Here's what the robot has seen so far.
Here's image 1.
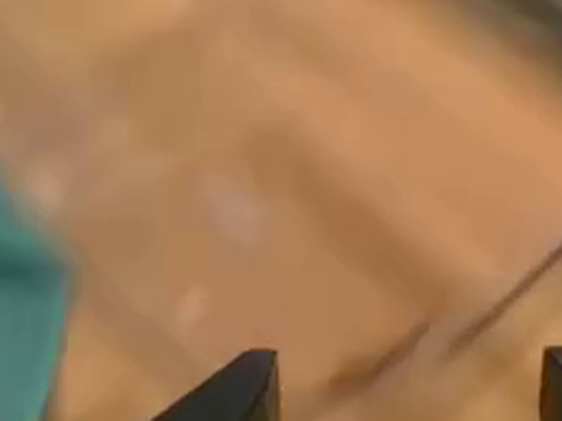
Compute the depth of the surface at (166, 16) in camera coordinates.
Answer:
approximately 0.399 m
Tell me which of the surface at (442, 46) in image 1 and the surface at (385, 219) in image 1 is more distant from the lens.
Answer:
the surface at (442, 46) in image 1
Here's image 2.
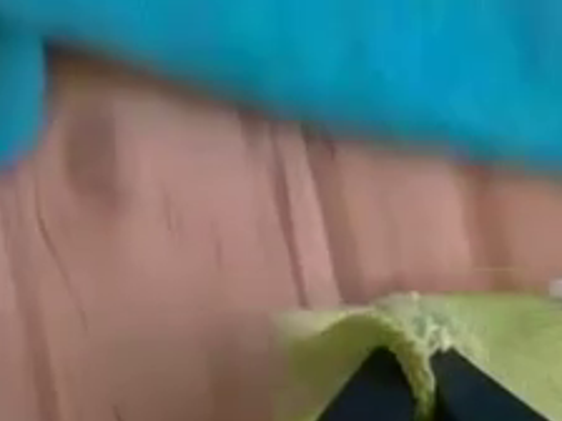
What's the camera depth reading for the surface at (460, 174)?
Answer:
approximately 0.258 m
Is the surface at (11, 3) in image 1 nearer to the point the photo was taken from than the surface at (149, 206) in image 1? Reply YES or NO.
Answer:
NO
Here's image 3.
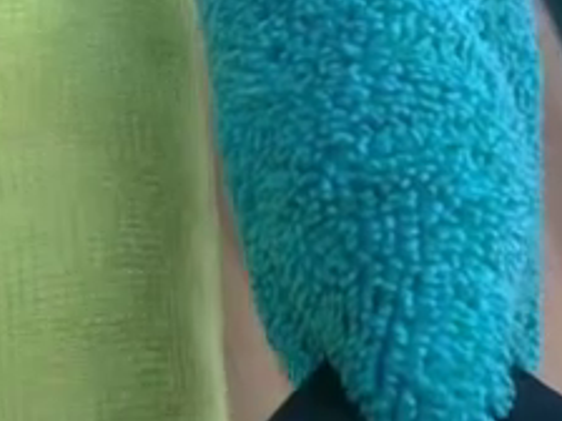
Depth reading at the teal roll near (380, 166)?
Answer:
approximately 0.088 m
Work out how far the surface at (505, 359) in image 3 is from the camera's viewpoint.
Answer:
approximately 0.081 m
